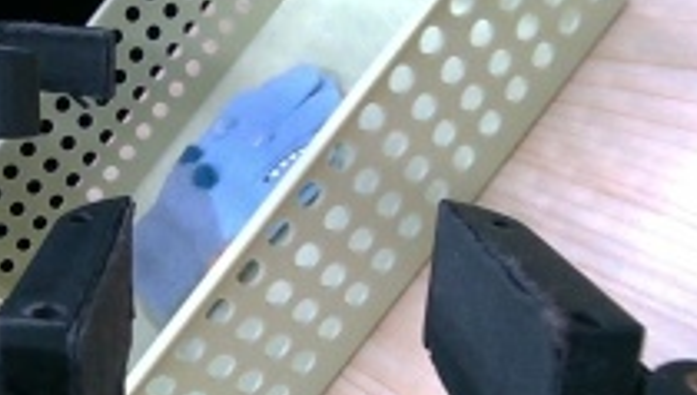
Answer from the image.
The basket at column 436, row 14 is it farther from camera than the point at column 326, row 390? nope
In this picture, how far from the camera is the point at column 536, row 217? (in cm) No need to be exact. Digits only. 26
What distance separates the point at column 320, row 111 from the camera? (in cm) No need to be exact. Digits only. 33
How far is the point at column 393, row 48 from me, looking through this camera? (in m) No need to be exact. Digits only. 0.22
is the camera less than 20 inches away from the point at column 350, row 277 yep
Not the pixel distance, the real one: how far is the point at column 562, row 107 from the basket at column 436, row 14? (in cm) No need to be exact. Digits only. 8
